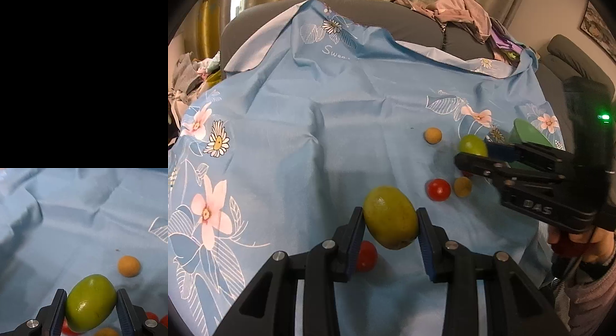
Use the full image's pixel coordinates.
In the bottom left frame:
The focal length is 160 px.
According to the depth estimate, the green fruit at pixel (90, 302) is 102 mm from the camera.
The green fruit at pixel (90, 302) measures 42 mm across.
